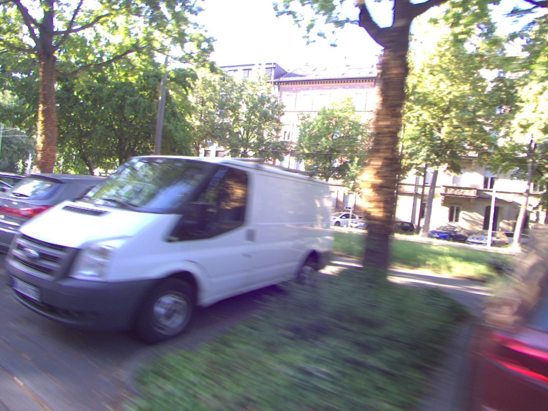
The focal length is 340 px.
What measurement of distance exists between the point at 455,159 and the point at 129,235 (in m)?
24.9

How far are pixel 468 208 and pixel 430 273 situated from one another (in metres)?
31.5

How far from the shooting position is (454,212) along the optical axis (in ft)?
117

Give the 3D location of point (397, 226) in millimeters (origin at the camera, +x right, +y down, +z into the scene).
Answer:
(1652, 275, 4461)

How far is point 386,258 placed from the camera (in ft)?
14.5

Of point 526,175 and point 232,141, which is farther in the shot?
point 232,141

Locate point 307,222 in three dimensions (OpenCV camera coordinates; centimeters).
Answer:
(56, 28, 560)

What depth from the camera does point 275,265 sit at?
16.0 ft

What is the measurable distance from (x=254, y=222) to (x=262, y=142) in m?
31.3

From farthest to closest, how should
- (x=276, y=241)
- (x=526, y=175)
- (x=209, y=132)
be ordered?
(x=209, y=132) > (x=526, y=175) > (x=276, y=241)

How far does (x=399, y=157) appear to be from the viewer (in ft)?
14.6

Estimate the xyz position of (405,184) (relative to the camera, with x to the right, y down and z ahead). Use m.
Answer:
(1.79, -0.27, 4.57)

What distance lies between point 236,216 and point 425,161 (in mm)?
25262

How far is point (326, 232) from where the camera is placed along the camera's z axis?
6286 mm

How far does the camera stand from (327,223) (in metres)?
6.26

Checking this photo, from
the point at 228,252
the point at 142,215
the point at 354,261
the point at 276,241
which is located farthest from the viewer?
the point at 354,261

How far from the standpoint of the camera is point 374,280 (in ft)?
14.3

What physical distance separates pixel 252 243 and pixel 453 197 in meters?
37.0

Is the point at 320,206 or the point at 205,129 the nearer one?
the point at 320,206

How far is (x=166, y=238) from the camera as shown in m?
3.30

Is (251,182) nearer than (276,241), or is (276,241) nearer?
(251,182)

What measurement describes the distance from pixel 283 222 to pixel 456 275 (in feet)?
18.5

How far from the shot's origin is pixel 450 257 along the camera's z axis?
939 cm
